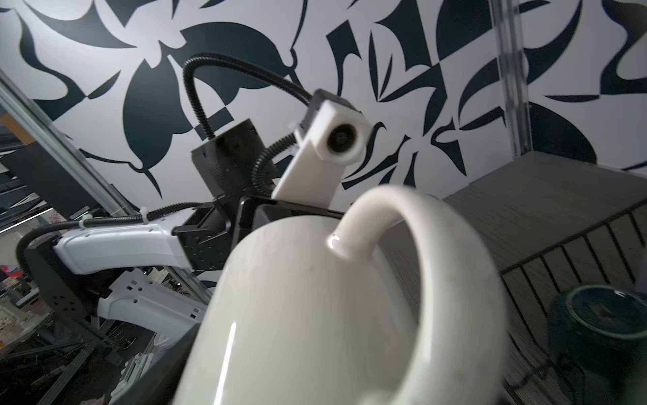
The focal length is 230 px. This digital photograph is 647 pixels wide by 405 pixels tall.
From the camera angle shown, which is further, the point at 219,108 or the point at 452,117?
the point at 452,117

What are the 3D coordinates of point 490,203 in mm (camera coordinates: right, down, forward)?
(412, -2, 511)

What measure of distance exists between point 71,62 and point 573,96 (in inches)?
41.72

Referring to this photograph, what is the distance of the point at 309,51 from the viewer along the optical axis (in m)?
0.512

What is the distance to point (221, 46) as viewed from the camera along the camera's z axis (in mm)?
494

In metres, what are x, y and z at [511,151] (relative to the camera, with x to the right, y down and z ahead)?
(0.573, -0.140, 0.636)

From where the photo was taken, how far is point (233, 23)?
0.481 metres

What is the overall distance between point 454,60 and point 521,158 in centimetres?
28.4

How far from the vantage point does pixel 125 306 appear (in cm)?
34.2

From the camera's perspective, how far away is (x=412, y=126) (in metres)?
0.594

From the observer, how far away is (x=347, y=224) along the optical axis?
72 millimetres

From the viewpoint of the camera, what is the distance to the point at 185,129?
0.554 m

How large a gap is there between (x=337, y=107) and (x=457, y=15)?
1.935ft

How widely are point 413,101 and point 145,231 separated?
2.021ft

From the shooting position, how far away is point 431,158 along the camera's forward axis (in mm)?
631

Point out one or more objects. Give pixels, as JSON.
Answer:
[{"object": "dark green mug", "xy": [602, 322]}]

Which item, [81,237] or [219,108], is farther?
[219,108]

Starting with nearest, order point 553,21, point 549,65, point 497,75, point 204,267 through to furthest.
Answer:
point 204,267 < point 553,21 < point 549,65 < point 497,75
